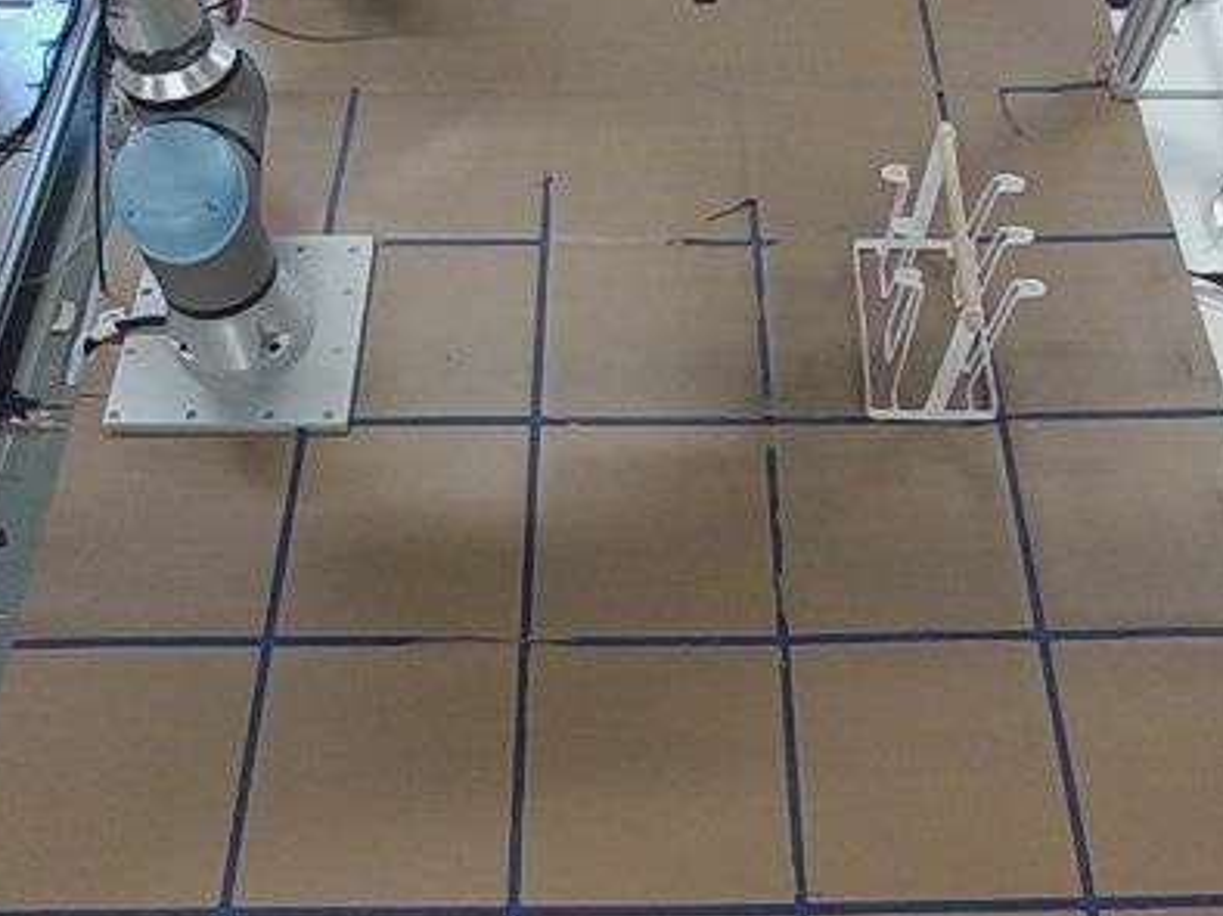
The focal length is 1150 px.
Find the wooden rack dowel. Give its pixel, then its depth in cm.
(966, 287), 104.1 cm
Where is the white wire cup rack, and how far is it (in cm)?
(929, 324), 122.5 cm
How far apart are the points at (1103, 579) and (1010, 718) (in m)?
0.173
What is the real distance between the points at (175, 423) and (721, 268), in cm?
60.4
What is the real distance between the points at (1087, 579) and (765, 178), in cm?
58.8
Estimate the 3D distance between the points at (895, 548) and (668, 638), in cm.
23.8
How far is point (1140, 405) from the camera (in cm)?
118.0
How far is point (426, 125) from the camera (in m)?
1.389
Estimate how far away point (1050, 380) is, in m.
1.194
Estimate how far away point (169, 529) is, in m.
1.120
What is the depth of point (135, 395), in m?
1.181
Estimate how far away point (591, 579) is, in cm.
109.0
